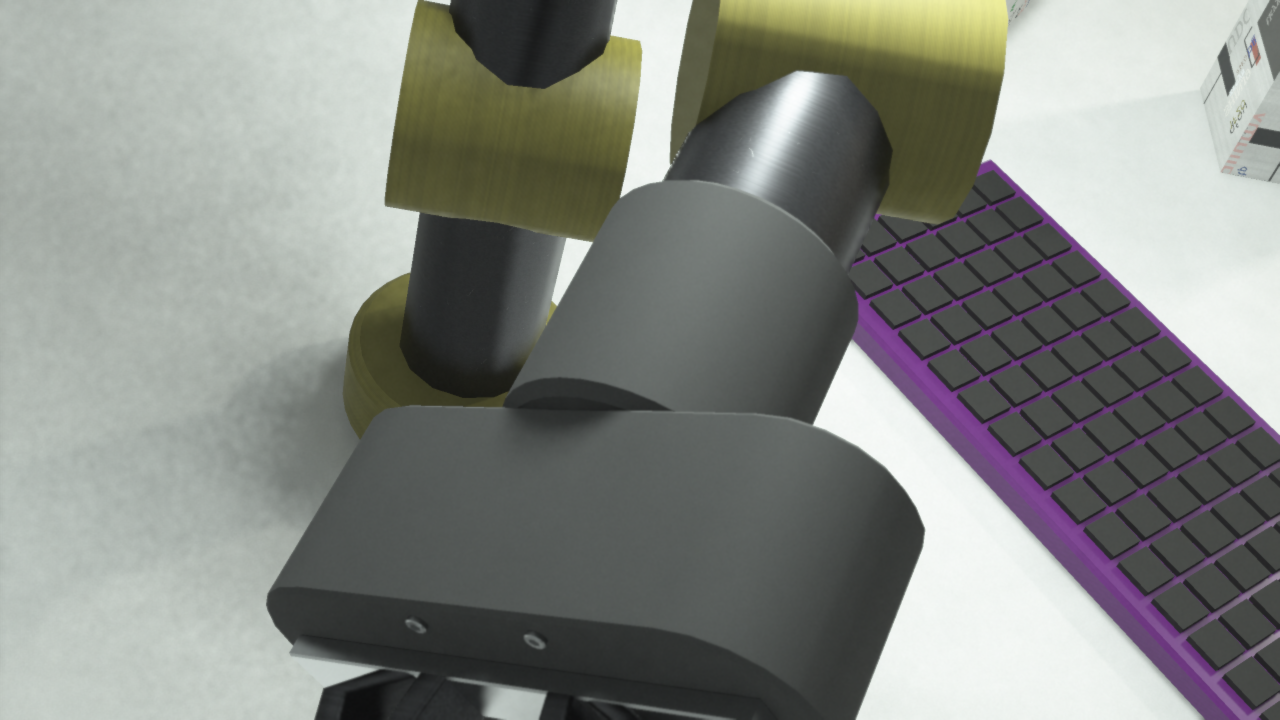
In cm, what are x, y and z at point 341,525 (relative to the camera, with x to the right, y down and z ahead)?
(-6.8, 3.8, 41.9)

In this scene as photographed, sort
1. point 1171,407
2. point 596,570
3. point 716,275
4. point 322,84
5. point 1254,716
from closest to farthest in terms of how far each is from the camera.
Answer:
point 596,570 < point 716,275 < point 1254,716 < point 1171,407 < point 322,84

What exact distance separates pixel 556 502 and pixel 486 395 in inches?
11.50

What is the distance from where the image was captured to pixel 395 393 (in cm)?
67.0

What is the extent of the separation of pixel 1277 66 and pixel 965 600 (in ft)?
1.09

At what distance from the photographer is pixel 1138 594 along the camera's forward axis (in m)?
0.70

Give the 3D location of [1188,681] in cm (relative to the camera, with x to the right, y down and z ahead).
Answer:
(20.6, 12.1, 68.8)

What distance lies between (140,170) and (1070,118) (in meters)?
0.45

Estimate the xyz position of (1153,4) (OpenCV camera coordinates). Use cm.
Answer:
(28.0, -19.4, 99.9)

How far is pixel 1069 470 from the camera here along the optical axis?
0.74 m

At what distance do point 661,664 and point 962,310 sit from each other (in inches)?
17.89

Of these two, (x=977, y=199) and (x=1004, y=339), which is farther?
(x=977, y=199)

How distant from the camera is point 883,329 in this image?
0.77 meters

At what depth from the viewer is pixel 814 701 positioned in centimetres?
34.9

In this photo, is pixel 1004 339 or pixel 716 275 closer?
pixel 716 275

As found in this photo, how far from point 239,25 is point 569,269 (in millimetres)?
201

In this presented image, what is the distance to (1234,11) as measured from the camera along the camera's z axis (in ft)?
3.32

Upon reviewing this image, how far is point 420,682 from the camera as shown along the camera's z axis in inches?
15.72

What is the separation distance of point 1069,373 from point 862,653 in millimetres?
436

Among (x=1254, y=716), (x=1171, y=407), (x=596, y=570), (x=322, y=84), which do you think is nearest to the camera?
(x=596, y=570)

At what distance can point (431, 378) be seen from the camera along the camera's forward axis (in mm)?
673

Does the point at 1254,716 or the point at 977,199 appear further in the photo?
the point at 977,199

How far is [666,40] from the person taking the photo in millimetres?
894
